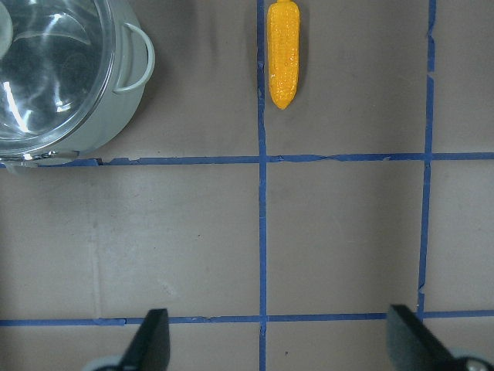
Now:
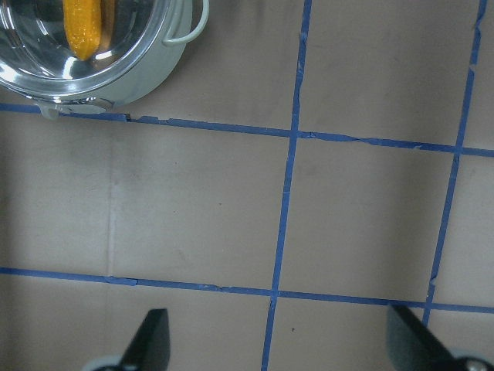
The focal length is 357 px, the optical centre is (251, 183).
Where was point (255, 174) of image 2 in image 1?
[230, 202]
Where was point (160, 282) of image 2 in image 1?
hidden
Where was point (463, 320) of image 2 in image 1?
[458, 326]
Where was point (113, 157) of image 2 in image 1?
[90, 201]
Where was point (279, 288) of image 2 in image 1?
[267, 313]
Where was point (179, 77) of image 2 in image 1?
[144, 117]
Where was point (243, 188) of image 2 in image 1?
[219, 217]
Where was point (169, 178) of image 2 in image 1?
[146, 215]
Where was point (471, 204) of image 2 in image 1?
[449, 208]
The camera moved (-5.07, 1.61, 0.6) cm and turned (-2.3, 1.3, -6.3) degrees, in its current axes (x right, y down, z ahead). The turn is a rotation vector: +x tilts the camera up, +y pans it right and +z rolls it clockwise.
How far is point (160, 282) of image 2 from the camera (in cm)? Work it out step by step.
In image 1: hidden, so can't triangulate
Estimated depth ≈ 53.5 cm
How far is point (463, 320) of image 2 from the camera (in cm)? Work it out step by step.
In image 1: (458, 326)
Lens distortion: small
With the camera's turn undone = (458, 326) rotated by (2.3, -1.3, 6.3) degrees = (429, 329)
Parallax in x = 429 - 463 = -34 px
Pixels from centre = 429 - 251 = 178 px
Depth = (focal length × move right - pixels from centre × move ahead) / parallax = (357 × (-5.07) - 178 × 0.6) / (-34) = (-1809.99 - 106.8) / (-34) = -1916.79 / (-34) = 56.4 cm
